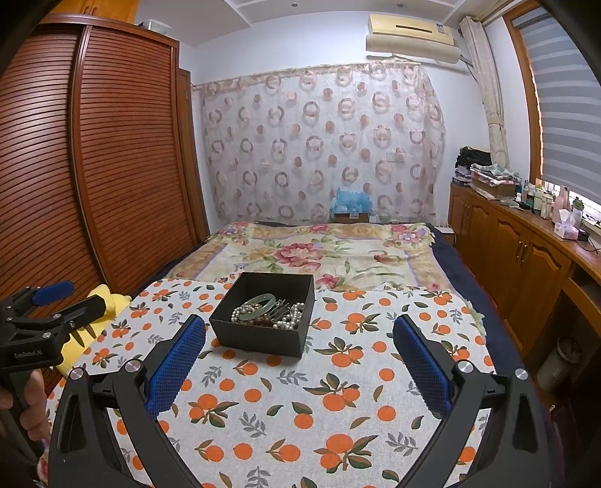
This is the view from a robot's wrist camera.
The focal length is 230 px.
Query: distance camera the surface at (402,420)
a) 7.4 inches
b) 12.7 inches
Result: a
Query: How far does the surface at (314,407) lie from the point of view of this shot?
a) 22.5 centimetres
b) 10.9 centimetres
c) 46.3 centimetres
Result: a
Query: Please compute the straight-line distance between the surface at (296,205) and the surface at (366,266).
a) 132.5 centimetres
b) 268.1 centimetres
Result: a
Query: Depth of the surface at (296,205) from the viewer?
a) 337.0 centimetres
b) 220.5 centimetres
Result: b
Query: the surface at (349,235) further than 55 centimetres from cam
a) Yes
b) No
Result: a
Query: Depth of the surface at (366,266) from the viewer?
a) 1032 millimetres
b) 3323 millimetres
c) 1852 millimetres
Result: a
